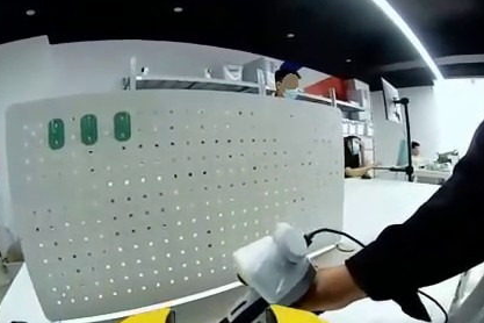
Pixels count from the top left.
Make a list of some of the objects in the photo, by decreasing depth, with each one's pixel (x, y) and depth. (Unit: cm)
1. white metal shelf: [142, 81], 215.6 cm
2. white monitor: [392, 108], 166.5 cm
3. white pegboard: [122, 201], 35.5 cm
4. green oval pegboard piece: [122, 120], 33.9 cm
5. green oval pegboard piece: [88, 123], 31.6 cm
6. green oval pegboard piece: [56, 138], 29.6 cm

